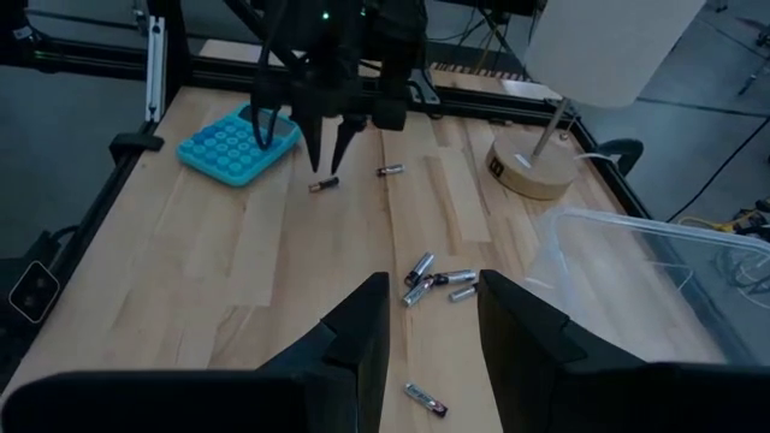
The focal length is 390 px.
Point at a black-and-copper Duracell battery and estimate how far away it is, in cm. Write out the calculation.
Location: (415, 392)
Opposite edges: (406, 386), (446, 413)
Apparent span = sqrt((446 - 406)^2 + (413 - 386)^2) = 48 px
True span ≈ 4.2 cm
Depth = focal length * true span / apparent span = 390 * 4.2 / 48 = 34.1 cm
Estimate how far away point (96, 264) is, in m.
0.398
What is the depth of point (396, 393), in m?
0.364
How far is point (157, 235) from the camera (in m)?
0.435
